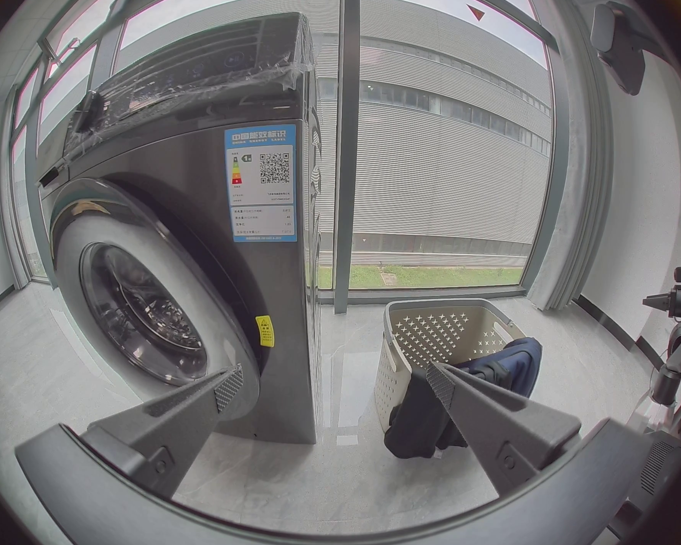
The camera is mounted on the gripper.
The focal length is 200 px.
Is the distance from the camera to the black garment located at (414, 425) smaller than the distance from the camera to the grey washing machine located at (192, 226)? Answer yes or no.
No.
